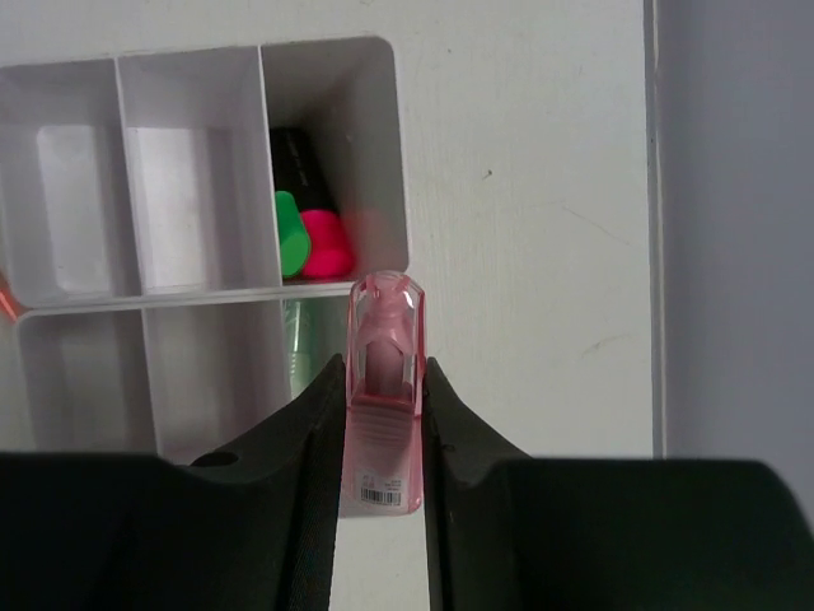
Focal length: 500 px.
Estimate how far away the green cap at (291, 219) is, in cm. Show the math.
Real size ≈ 3.7 cm
Edges: (289, 192), (297, 271)
Size in the image = sqrt((297 - 289)^2 + (271 - 192)^2) = 79 px
Depth = focal length * real size / size in the image = 500 * 3.7 / 79 = 23.4 cm
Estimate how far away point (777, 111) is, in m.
0.368
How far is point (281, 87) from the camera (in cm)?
23.0
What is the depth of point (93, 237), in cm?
26.1
